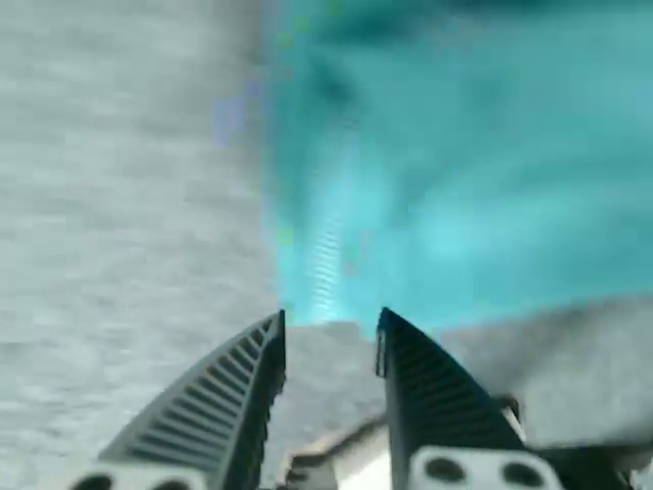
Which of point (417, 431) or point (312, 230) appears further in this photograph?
point (312, 230)

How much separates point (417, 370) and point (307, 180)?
6.6 cm

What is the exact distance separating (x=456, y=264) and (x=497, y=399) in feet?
0.347

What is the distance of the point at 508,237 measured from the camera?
17.0 centimetres

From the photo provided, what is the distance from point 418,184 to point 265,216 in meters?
0.050

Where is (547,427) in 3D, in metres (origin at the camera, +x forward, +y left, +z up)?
(0.269, -0.129, -0.105)

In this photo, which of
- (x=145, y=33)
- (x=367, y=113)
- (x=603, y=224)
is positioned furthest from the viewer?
(x=603, y=224)

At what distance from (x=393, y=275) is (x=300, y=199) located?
50 millimetres

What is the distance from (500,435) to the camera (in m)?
0.083

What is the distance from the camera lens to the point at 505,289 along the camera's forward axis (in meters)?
0.188

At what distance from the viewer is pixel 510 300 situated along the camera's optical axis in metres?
0.193

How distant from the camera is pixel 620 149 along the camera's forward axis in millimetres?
155

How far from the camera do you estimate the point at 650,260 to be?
0.193 m

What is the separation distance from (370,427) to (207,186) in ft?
0.516

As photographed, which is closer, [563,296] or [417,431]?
[417,431]

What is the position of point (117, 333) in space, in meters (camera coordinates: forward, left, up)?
(0.165, 0.074, -0.031)

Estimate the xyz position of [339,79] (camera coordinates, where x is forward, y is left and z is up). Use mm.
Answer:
(124, -4, 45)

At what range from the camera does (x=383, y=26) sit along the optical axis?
11.8cm

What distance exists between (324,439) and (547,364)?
116 millimetres

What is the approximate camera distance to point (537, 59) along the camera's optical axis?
131 millimetres

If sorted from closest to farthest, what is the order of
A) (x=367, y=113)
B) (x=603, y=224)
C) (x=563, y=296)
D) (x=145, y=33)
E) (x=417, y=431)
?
(x=417, y=431) < (x=145, y=33) < (x=367, y=113) < (x=603, y=224) < (x=563, y=296)

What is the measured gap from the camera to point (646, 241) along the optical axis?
0.185 meters

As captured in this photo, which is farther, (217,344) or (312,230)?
(217,344)
